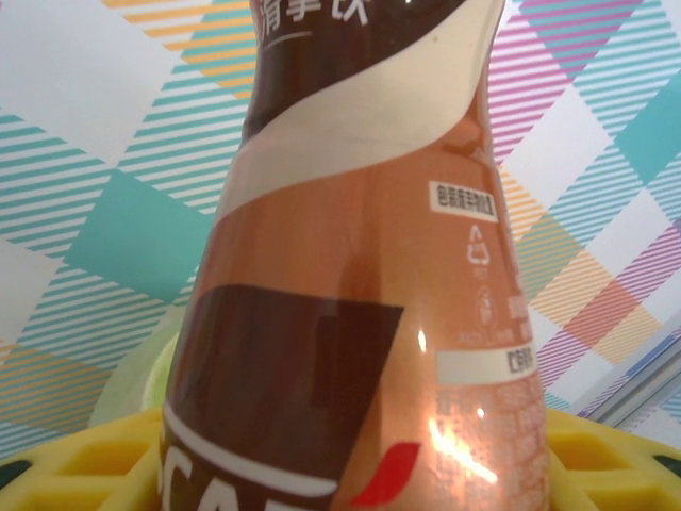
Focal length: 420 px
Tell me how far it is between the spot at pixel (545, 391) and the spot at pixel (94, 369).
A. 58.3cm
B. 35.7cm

A

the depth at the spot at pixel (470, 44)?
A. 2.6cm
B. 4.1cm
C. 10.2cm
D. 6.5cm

D

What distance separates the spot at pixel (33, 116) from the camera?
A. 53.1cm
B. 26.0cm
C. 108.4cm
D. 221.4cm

B

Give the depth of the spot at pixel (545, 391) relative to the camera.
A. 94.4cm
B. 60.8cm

B

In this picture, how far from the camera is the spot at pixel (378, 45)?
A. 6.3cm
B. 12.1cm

A

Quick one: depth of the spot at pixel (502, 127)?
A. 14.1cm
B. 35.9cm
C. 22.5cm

B

